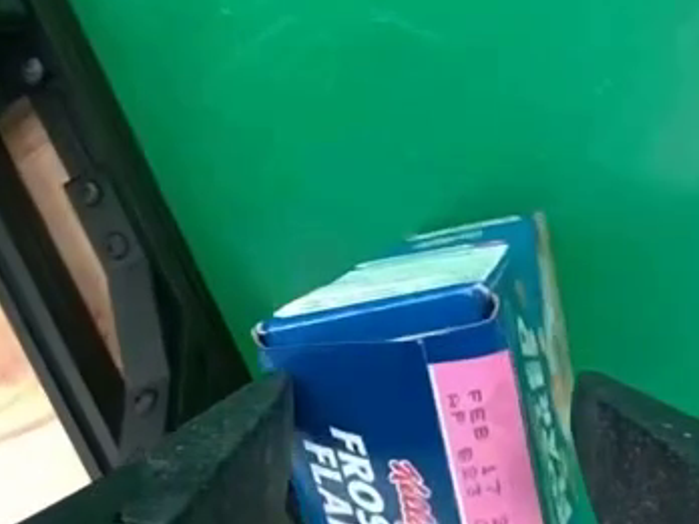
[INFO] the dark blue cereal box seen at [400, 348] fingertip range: 2 cm
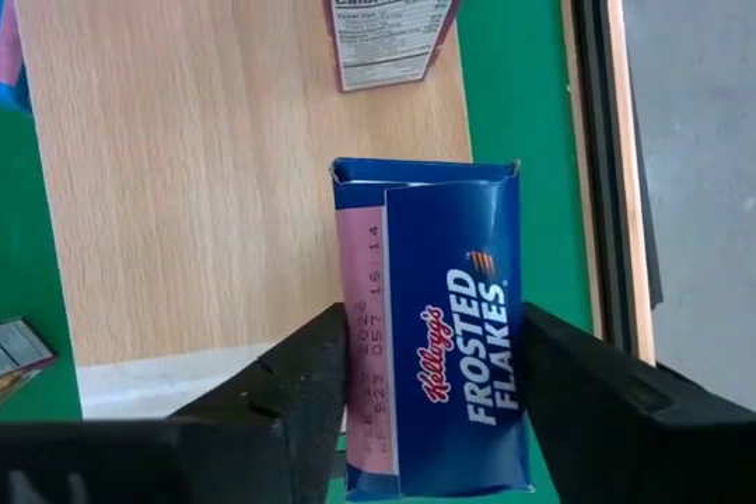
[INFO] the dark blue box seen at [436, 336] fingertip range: 2 cm
